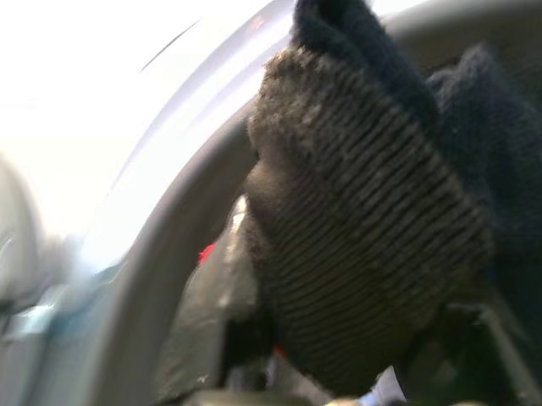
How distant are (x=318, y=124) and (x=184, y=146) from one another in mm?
186

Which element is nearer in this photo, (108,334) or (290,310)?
(290,310)

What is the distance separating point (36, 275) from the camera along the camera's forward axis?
0.20 meters

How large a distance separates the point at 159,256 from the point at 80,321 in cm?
5.7

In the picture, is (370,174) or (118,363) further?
(118,363)

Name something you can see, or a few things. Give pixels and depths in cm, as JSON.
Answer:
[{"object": "dark knit garment", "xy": [364, 244], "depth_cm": 5.4}]

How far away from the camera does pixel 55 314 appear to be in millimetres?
201

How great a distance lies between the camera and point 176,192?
0.741ft

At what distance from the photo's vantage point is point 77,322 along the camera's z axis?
0.20 meters

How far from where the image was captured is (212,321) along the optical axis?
0.177ft

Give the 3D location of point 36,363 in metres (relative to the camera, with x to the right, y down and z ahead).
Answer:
(-0.131, 0.092, 0.189)

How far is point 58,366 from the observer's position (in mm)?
188

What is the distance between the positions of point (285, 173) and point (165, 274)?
0.20 metres

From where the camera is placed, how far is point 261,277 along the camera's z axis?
6.0 cm

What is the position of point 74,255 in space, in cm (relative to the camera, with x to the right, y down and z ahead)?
(-12.5, 3.6, 21.5)

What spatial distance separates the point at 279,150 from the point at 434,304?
0.118ft

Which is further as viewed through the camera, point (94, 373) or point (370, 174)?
point (94, 373)

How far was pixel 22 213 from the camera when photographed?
0.21 metres
